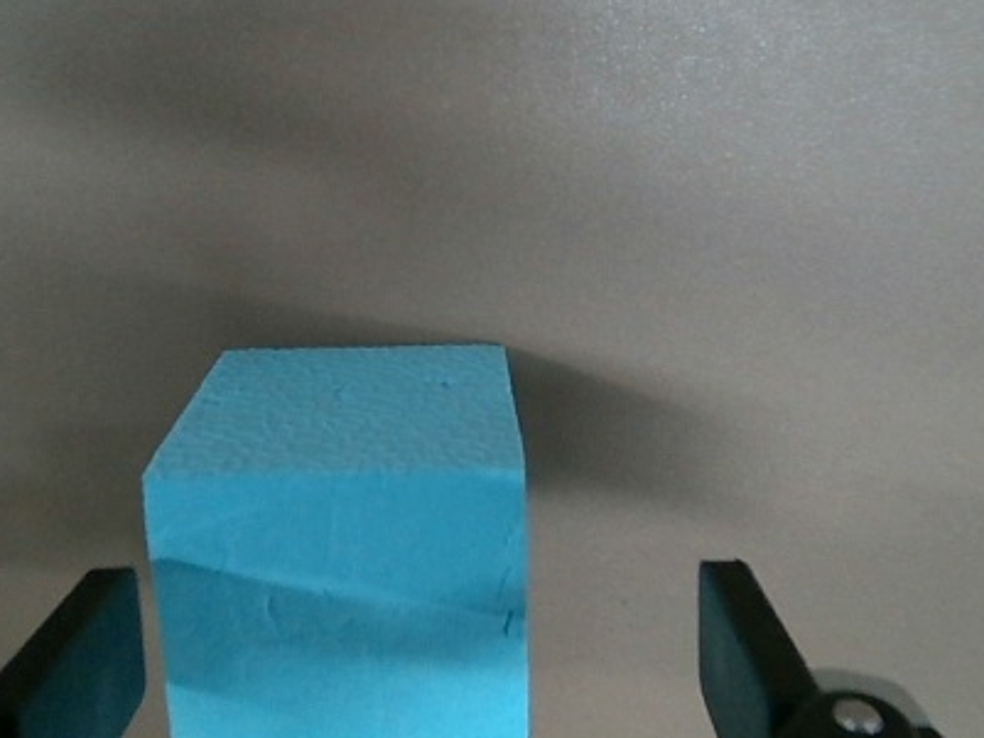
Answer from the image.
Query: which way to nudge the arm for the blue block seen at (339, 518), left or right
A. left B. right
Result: A.
